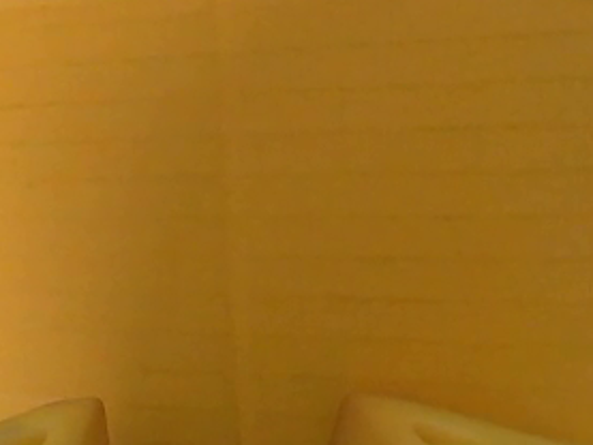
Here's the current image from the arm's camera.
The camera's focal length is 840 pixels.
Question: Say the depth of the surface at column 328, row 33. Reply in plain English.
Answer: The surface at column 328, row 33 has a depth from the camera of 3.5 in.

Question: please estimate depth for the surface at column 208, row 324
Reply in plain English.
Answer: The surface at column 208, row 324 has a depth from the camera of 3.9 in.

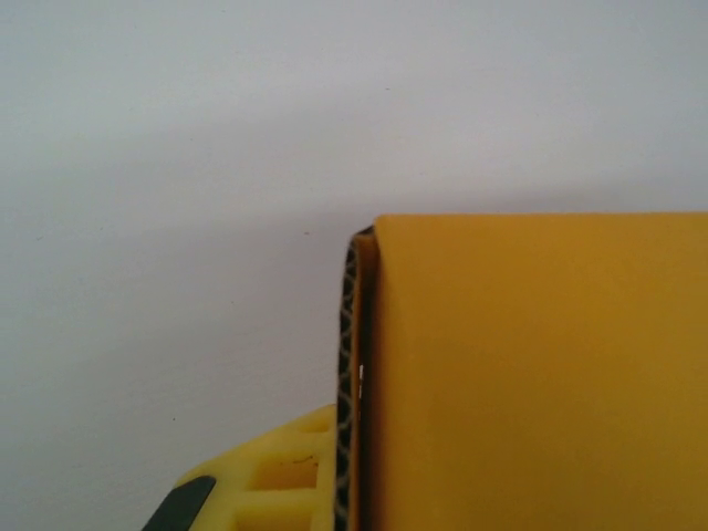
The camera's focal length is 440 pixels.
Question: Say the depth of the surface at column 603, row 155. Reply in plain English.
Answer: The surface at column 603, row 155 has a depth from the camera of 8.6 in.

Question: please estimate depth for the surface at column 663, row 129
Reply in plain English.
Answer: The surface at column 663, row 129 has a depth from the camera of 9.3 in.

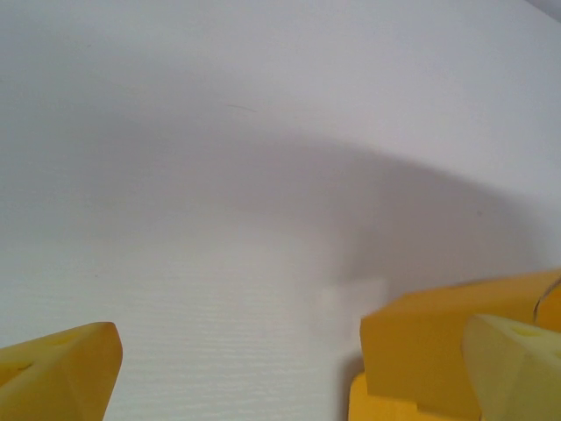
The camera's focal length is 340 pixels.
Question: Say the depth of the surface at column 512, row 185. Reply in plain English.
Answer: The surface at column 512, row 185 has a depth from the camera of 14.3 in.

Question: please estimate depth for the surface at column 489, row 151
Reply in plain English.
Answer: The surface at column 489, row 151 has a depth from the camera of 14.0 in.

